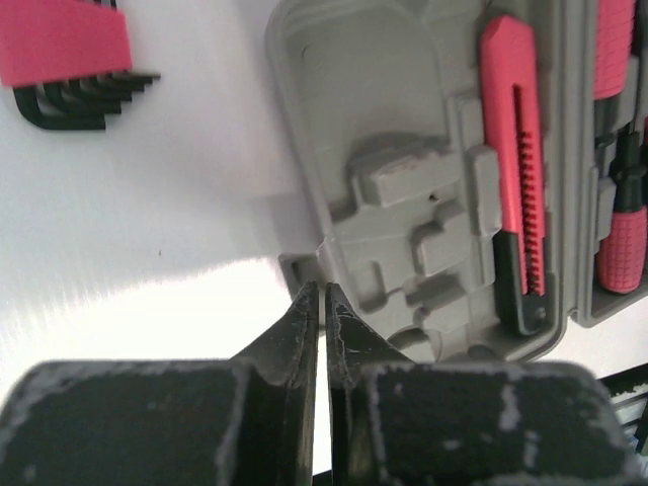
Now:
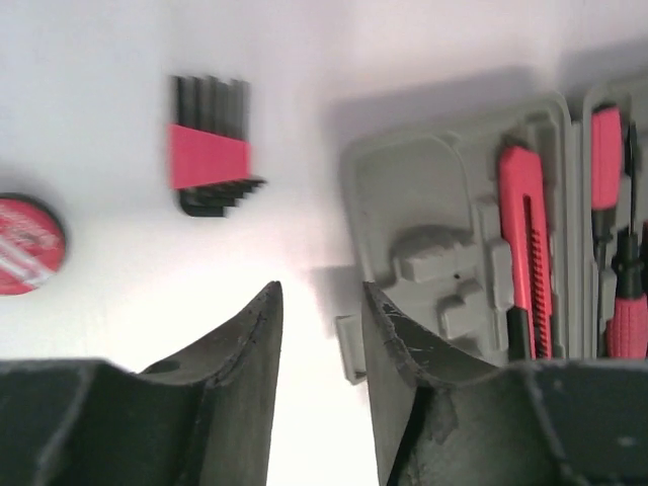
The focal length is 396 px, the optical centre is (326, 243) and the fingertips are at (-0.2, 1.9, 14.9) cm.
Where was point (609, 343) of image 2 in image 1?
[601, 267]
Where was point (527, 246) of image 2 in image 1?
[516, 153]
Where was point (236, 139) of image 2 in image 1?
[101, 5]
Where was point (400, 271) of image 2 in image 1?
[361, 195]
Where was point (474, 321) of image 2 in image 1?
[455, 252]
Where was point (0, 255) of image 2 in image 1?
out of view
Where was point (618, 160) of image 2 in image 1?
[628, 30]
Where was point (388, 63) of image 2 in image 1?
out of view
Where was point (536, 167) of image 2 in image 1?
[528, 44]
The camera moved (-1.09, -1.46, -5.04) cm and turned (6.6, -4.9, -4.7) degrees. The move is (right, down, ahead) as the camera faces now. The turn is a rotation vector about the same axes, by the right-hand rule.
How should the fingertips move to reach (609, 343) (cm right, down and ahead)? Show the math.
In image 1: (601, 267)
Lens distortion: small
Without the rotation = (601, 267) rotated by (-6.6, 4.9, 4.7) degrees = (655, 343)
Shift in x = 655 − 609 = 46 px
Pixels from centre = 655 − 326 = 329 px
Depth = (focal length × move right − pixels from centre × move ahead) ÷ shift = (396 × (-1.09) − 329 × (-5.04)) ÷ 46 = (-431.64 − (-1658.16)) ÷ 46 = 1226.52 ÷ 46 = 26.7 cm
Right of the camera ≈ 19.3 cm
Down from the camera ≈ 6.8 cm
From the fingertips = (right, down, depth) − fingertips = (19.3, 6.8, 26.7) − (-0.2, 1.9, 14.9) = (19.5, 4.9, 11.8) cm
Between the fingers? no
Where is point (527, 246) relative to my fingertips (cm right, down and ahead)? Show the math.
In image 1: (516, 153)
Lens distortion: small
Without the rotation = (516, 153) rotated by (-6.6, 4.9, 4.7) degrees = (561, 214)
Shift in x = 561 − 527 = 34 px
Pixels from centre = 561 − 326 = 235 px
Depth = (focal length × move right − pixels from centre × move ahead) ÷ shift = (396 × (-1.09) − 235 × (-5.04)) ÷ 34 = (-431.64 − (-1184.4)) ÷ 34 = 752.76 ÷ 34 = 22.1 cm
Right of the camera = (x − centre x) × depth ÷ focal length = (527 − 326) × 22.1 ÷ 396 = 11.2 cm
Down from the camera = (y − centre y) × depth ÷ focal length = (246 − 243) × 22.1 ÷ 396 = 0.2 cm
From the fingertips = (right, down, depth) − fingertips = (11.2, 0.2, 22.1) − (-0.2, 1.9, 14.9) = (11.4, -1.7, 7.2) cm
Between the fingers? no
